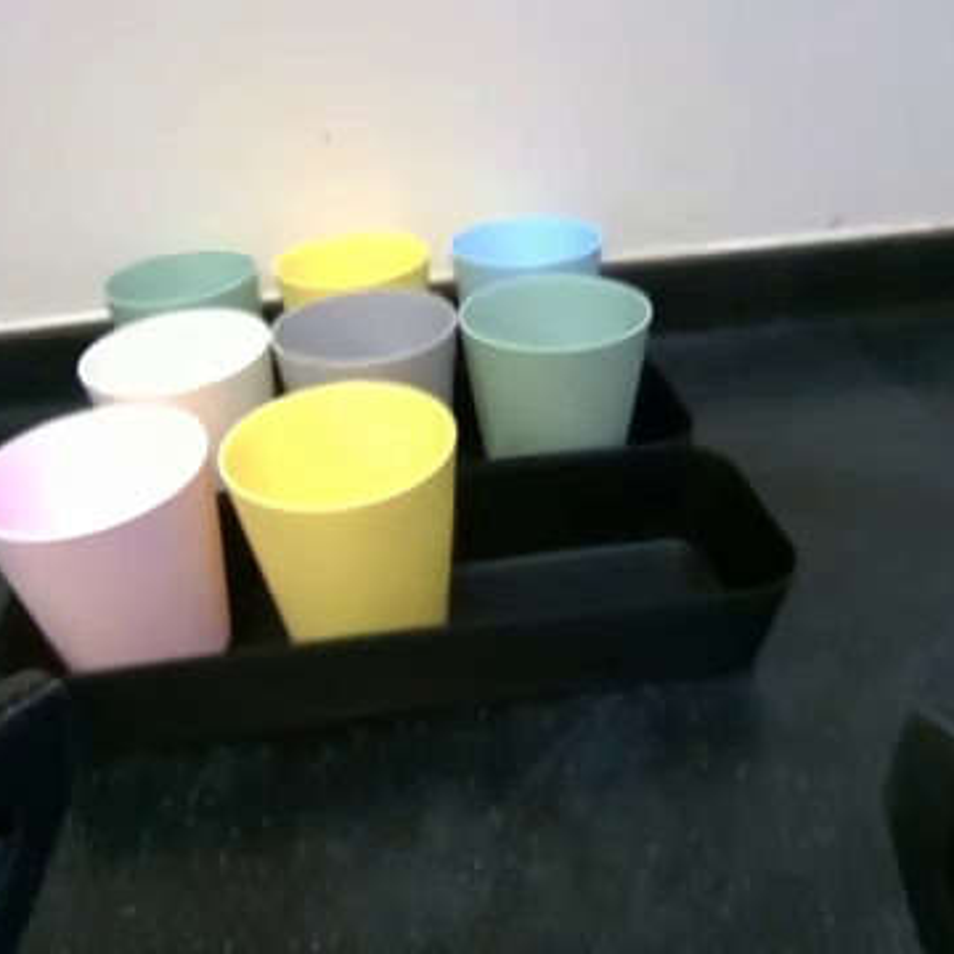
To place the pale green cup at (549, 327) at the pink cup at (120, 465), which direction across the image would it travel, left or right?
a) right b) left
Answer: b
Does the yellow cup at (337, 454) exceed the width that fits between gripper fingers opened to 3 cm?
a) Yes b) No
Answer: a
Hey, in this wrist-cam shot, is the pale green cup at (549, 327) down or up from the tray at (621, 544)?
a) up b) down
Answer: a
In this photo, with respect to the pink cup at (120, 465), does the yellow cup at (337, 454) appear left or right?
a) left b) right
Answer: b
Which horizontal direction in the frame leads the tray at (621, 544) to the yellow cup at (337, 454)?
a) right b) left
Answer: b
